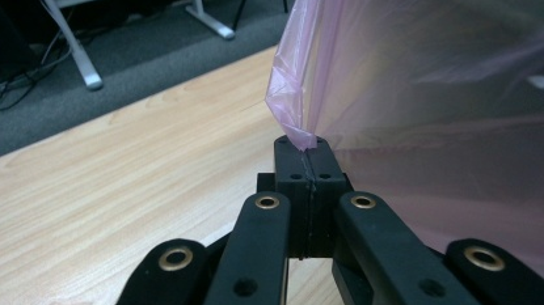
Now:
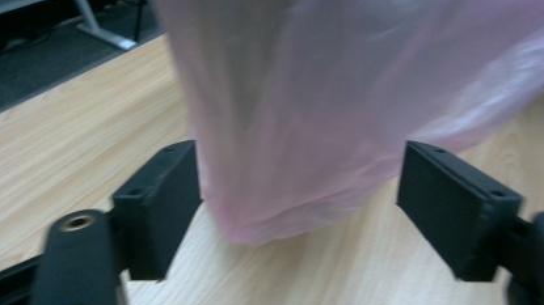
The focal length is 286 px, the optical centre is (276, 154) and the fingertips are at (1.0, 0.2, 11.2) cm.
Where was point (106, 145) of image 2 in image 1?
[198, 179]
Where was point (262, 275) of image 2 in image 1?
out of view
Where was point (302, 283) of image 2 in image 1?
out of view
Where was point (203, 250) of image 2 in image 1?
out of view
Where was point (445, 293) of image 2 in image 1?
out of view
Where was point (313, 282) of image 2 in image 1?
out of view
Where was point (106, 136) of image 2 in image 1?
[200, 167]
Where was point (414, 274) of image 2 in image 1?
out of view
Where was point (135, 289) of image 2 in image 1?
out of view
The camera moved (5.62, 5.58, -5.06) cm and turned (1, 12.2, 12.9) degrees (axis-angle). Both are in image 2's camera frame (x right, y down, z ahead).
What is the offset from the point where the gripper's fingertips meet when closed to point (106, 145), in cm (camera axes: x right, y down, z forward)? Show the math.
Match in image 1: (198, 179)
Lens distortion: small
With the camera's turn undone = (198, 179) rotated by (-1, -12.2, -12.9) degrees = (137, 212)
Parallax in y = 212 - 145 = 67 px
Pixels from centre = 212 - 154 = 58 px
Depth = (focal length · move down - pixels from centre · move ahead) / parallax = (286 · 5.58 - 58 · (-5.06)) / 67 = (1595.88 - (-293.48)) / 67 = 1889.36 / 67 = 28.2 cm
Right of the camera = (x - centre x) · depth / focal length = (106 - 276) · 28.2 / 286 = -16.8 cm
Down from the camera = (y - centre y) · depth / focal length = (145 - 154) · 28.2 / 286 = -0.9 cm
From the fingertips = (right, down, depth) - fingertips = (-16.8, -0.9, 28.2) - (1.0, 0.2, 11.2) = (-17.8, -1.1, 17.0) cm
Would the fingertips close on that exact spot? no
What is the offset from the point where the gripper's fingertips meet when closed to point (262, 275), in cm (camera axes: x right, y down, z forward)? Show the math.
Match in image 1: out of view, so can't triangulate
Estimated depth ≈ 20.5 cm
Right of the camera = (x - centre x) · depth / focal length = (262 - 276) · 20.5 / 286 = -1.0 cm
Down from the camera = (y - centre y) · depth / focal length = (275 - 154) · 20.5 / 286 = 8.7 cm
From the fingertips = (right, down, depth) - fingertips = (-1.0, 8.7, 20.5) - (1.0, 0.2, 11.2) = (-2.0, 8.5, 9.3) cm
Would the fingertips close on that exact spot? no
